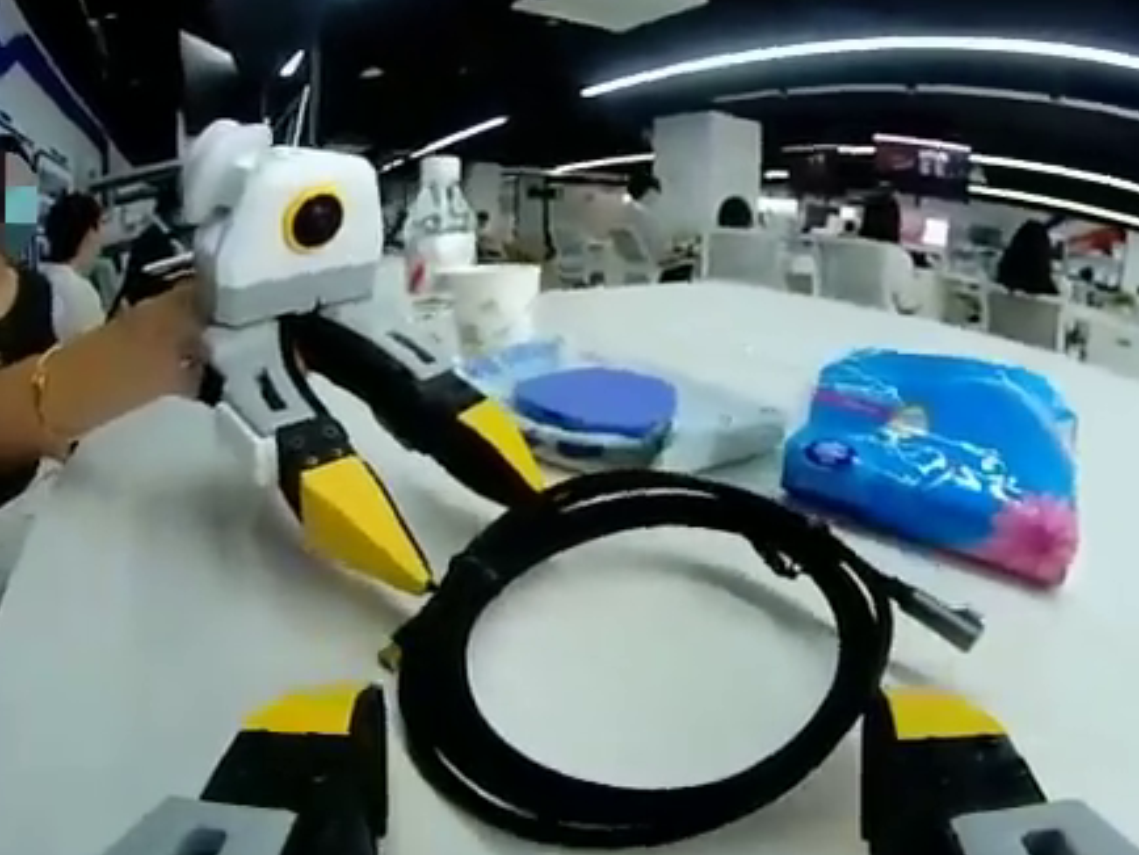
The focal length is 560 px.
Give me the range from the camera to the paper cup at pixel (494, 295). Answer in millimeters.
roughly 381 millimeters
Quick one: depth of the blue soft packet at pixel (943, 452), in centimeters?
roughly 20.2 centimeters
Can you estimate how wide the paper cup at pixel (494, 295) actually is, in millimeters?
roughly 58 millimeters
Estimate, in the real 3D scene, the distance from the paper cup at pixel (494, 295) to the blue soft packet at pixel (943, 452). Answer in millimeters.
roughly 305 millimeters
